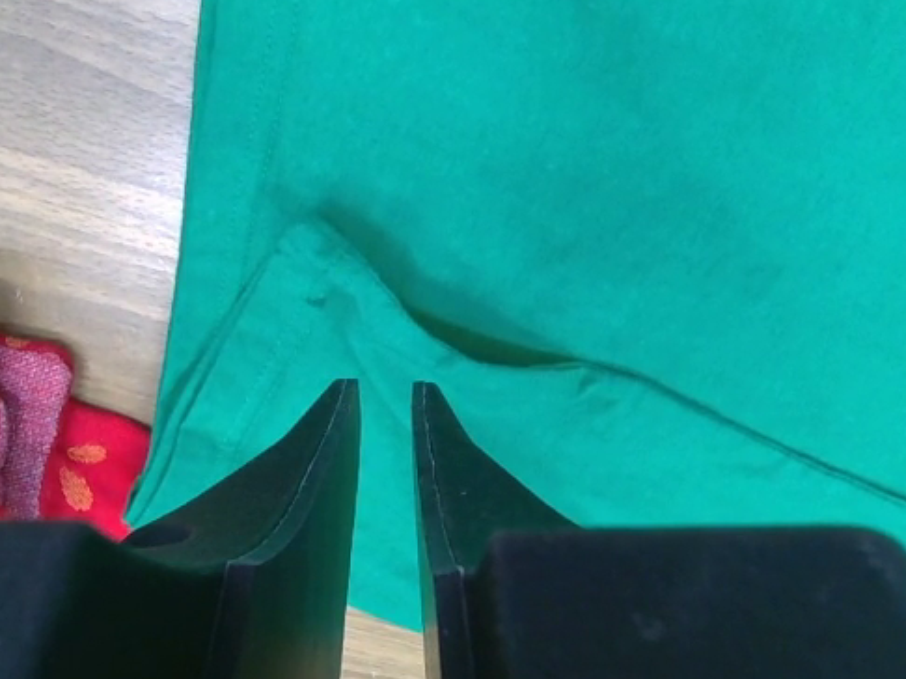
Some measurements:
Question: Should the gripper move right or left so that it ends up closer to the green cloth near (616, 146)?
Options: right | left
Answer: right

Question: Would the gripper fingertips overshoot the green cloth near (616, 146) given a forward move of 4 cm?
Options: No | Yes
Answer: No

